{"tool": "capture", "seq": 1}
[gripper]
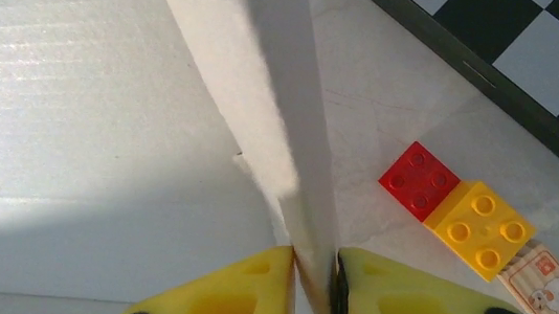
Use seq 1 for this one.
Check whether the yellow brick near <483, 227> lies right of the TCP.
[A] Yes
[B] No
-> A
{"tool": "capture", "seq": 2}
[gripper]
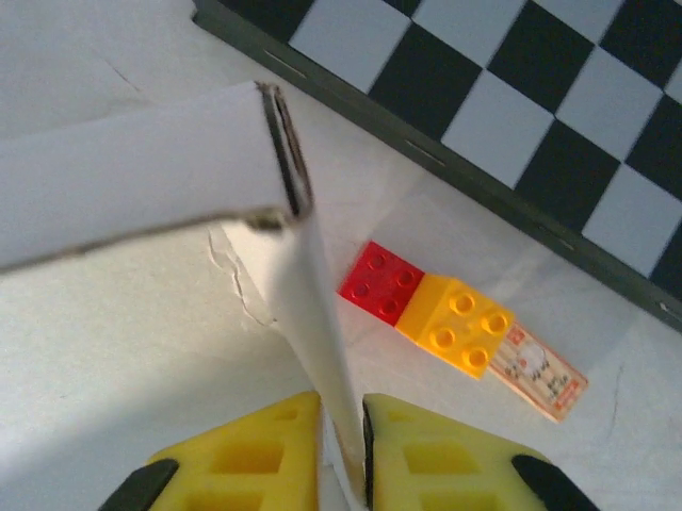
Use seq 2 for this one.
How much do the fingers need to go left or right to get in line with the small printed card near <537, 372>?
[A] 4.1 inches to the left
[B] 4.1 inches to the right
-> B
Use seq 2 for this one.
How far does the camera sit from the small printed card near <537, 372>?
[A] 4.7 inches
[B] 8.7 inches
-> B
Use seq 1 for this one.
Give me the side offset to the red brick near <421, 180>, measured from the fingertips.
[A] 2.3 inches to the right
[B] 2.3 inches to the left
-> A
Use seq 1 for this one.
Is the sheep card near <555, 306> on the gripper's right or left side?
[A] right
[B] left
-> A
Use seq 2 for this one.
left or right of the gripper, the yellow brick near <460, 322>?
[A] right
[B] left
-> A
